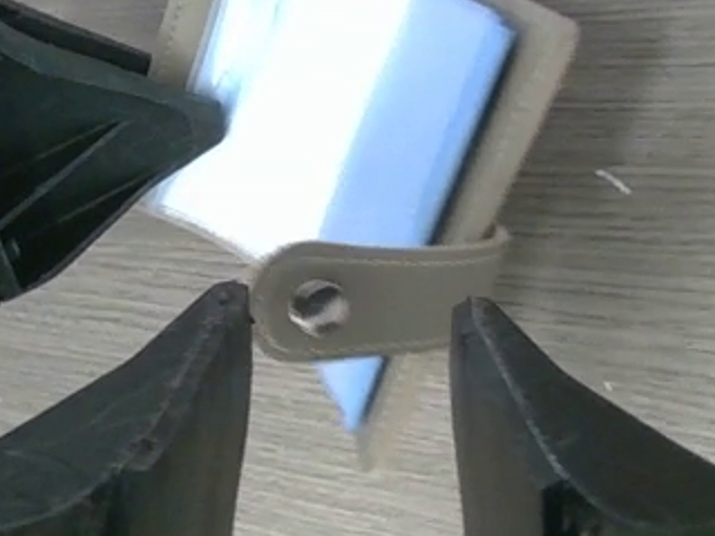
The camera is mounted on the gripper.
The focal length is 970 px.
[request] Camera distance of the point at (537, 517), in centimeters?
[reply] 7.1 cm
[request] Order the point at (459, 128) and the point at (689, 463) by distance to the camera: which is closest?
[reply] the point at (689, 463)
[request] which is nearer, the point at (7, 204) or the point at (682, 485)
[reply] the point at (682, 485)
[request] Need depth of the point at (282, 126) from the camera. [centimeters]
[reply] 26.6 cm
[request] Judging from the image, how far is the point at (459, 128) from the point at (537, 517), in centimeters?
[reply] 17.4 cm
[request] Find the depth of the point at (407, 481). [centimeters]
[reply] 27.9 cm
